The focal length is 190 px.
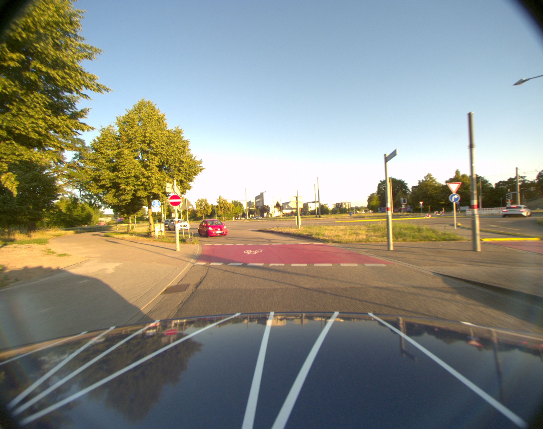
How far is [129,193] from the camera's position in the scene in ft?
45.3

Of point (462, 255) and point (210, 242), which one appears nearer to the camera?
point (462, 255)

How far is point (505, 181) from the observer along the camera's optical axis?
7429cm

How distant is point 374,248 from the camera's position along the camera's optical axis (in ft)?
27.5

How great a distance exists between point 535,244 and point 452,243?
8.96ft

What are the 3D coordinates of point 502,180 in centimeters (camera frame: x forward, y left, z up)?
(7516, -9075, 1430)

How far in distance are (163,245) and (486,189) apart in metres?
112

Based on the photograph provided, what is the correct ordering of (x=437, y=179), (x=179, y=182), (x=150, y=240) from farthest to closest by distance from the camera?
(x=437, y=179) > (x=179, y=182) > (x=150, y=240)

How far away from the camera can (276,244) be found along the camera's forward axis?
10.7 m

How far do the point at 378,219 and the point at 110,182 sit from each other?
3081 centimetres

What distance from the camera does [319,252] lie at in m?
8.13

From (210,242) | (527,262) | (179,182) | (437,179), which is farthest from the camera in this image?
(437,179)

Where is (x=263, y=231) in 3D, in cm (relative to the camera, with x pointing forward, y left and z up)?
(1782, 88, -138)

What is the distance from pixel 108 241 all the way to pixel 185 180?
8503mm

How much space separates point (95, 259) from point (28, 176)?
1811cm

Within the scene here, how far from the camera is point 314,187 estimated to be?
49.3m

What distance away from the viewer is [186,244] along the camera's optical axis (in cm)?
1188

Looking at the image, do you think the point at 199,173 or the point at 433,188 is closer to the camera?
the point at 199,173

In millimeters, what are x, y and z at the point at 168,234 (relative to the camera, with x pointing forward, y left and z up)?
(19295, 10578, -1843)

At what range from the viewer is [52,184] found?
65.2 feet

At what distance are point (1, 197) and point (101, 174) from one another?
1182 cm

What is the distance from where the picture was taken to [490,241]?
8.14 m

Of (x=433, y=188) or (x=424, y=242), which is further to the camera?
(x=433, y=188)
